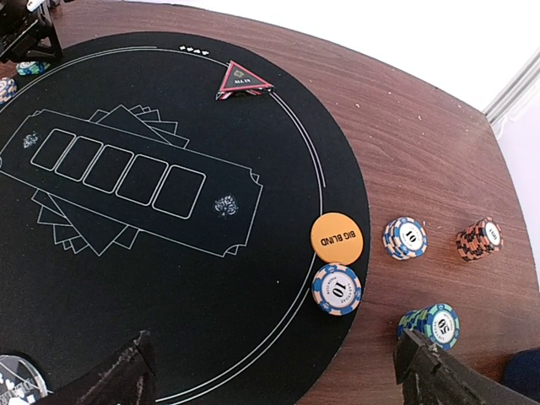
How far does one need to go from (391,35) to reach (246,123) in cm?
33.9

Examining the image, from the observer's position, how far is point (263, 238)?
0.228m

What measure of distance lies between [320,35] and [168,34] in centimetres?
25.6

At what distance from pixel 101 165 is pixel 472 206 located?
0.429 m

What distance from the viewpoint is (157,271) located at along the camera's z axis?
19.5 cm

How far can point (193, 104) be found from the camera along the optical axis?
0.926 ft

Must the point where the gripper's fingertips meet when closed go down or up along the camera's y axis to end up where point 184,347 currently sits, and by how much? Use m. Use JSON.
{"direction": "down", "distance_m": 0.047}

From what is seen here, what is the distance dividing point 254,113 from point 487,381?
292mm

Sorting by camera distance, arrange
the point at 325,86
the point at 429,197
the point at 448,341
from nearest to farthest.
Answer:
the point at 448,341, the point at 429,197, the point at 325,86

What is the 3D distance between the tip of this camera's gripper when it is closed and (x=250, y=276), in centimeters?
12.0

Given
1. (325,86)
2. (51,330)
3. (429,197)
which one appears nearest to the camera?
(51,330)

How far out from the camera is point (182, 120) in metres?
0.268

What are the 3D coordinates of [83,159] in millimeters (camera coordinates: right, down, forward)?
(-176, -38, 222)

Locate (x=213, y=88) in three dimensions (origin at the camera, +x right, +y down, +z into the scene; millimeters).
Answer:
(-69, -126, 301)

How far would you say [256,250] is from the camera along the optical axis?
22.2cm

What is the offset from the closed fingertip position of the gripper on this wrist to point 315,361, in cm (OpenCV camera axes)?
(2.9, 6.5, 9.6)

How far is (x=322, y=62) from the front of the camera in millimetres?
385

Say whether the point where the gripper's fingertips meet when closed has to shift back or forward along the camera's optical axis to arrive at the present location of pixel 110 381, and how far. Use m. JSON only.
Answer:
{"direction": "back", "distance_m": 0.031}

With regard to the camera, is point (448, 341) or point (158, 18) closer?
point (448, 341)

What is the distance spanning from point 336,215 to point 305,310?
88 millimetres

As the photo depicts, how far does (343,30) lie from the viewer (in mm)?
425

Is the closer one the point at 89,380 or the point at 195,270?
the point at 89,380

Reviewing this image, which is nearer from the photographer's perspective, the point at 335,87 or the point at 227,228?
the point at 227,228

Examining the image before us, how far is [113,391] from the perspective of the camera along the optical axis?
0.061 m

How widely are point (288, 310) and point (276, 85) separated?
0.252 meters

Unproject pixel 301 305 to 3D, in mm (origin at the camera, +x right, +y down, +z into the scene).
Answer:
(21, 80, 208)

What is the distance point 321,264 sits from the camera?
228 mm
